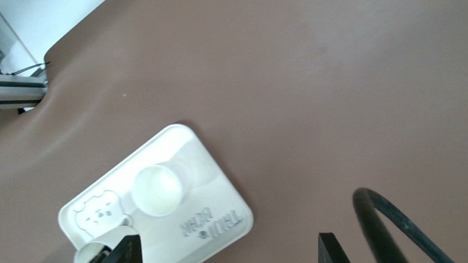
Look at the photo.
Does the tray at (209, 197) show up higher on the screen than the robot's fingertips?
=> yes
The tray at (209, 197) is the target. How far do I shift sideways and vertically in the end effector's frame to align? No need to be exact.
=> left by 5cm / down by 10cm
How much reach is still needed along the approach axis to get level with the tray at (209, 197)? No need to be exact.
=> about 33cm
